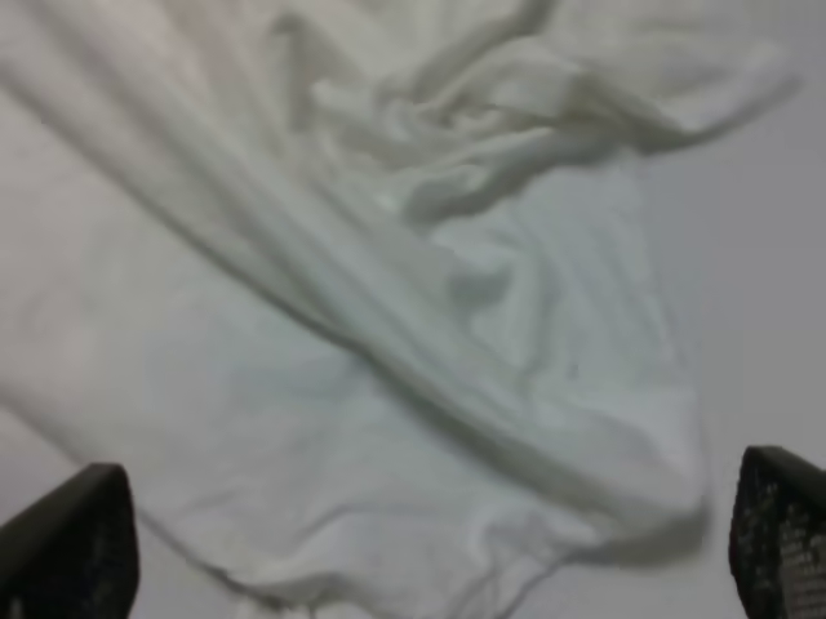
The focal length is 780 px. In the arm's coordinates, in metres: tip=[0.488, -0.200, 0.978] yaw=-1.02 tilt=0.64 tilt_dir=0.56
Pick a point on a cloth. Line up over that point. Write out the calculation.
Cloth: pixel (411, 392)
Going straight down, the gripper lands at: (422, 514)
Offset right in the picture ≈ -0.005 m
Offset up in the picture ≈ 0.055 m
Picture right, in the arm's axes = (cos(yaw), sin(yaw)) = (cos(-1.02), sin(-1.02)) = (0.523, -0.852)
Picture up, in the arm's axes = (-sin(yaw), cos(yaw)) = (0.852, 0.523)
Move = offset right * picture right + offset up * picture up = -0.005 * (0.523, -0.852) + 0.055 * (0.852, 0.523) = (0.044, 0.033) m
Target = tip + move = (0.488, -0.200) + (0.044, 0.033) = (0.532, -0.167) m
Length of the move = sqrt(0.044^2 + 0.033^2) = 0.055 m
Lined up before the move (within 0.02 m)? 0.055 >= 0.02, so no
